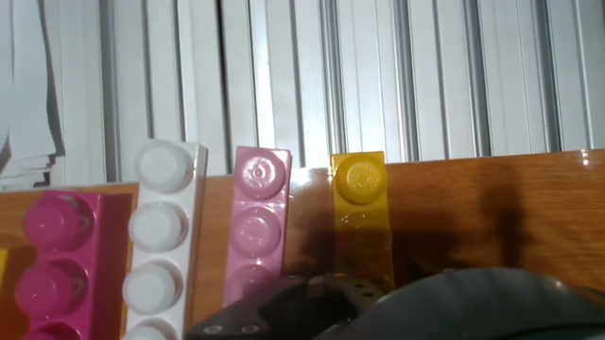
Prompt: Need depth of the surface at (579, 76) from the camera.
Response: 10.7 in

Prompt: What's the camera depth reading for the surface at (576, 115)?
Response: 10.6 in

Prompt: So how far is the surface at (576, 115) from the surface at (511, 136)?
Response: 1.7 in

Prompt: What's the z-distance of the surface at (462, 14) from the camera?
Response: 10.7 in

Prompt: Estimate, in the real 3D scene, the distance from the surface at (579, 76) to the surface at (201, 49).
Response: 9.4 in

